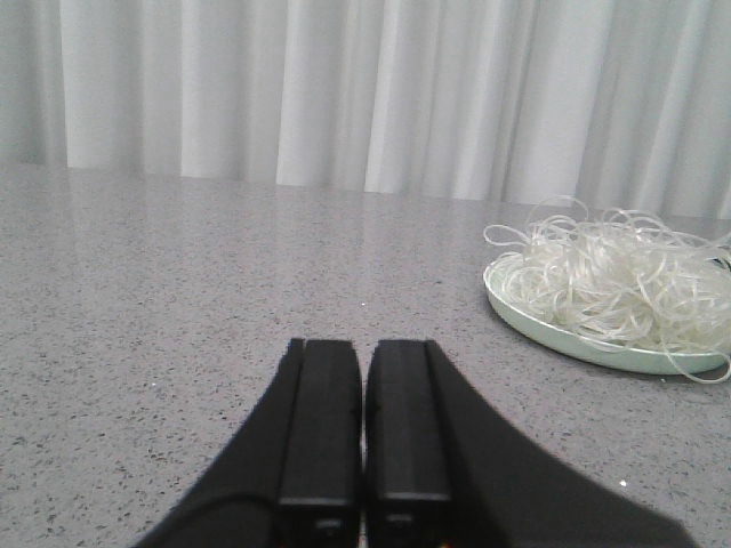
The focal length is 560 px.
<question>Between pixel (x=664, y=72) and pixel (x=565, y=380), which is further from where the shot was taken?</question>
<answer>Pixel (x=664, y=72)</answer>
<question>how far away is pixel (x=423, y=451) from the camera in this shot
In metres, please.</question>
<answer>~0.083 metres</answer>
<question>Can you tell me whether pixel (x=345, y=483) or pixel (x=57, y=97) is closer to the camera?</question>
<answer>Pixel (x=345, y=483)</answer>
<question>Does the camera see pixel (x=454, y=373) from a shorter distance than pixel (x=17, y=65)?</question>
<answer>Yes</answer>
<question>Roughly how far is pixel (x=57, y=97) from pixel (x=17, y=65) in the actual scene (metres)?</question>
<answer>~0.062 metres</answer>
